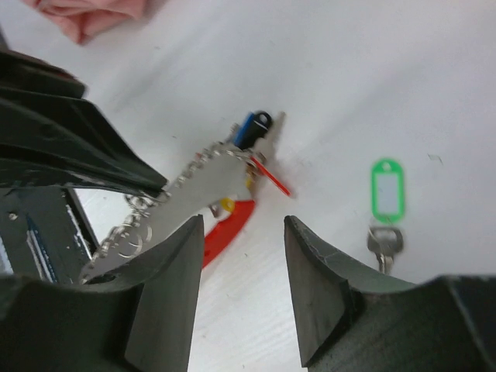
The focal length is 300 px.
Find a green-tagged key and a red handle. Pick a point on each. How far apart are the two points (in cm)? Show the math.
Green-tagged key: pixel (388, 176), depth ≈ 22.8 cm
Red handle: pixel (226, 230), depth ≈ 25.1 cm
Gap in the image plane ≈ 13.2 cm
Depth gap = 25.1 − 22.8 = 2.3 cm
Total distance = √(gap in the image plane² + depth gap²) = √(13.2² + 2.3²) = 13.4 cm
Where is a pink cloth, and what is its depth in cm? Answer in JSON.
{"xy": [81, 18], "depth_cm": 33.4}
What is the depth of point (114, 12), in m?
0.32
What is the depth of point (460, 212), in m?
0.21
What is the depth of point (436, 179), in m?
0.22
